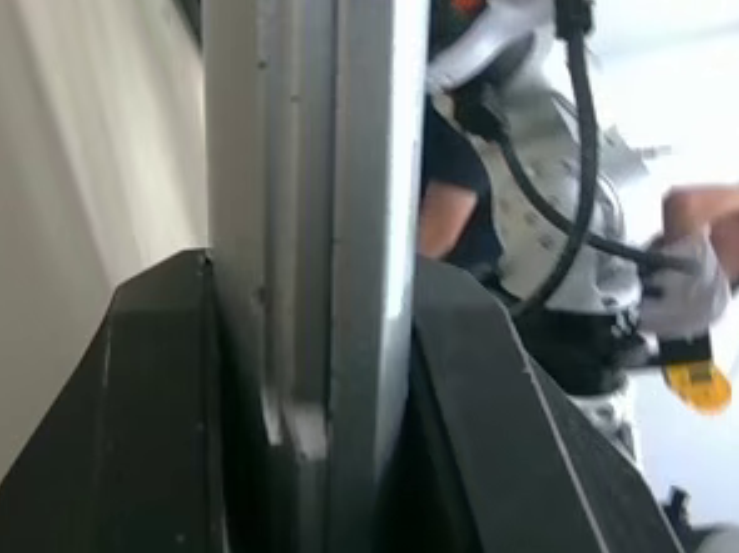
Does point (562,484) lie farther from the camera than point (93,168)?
No
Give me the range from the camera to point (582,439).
Roughly 6.9 cm
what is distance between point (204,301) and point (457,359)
Roughly 1.9 cm
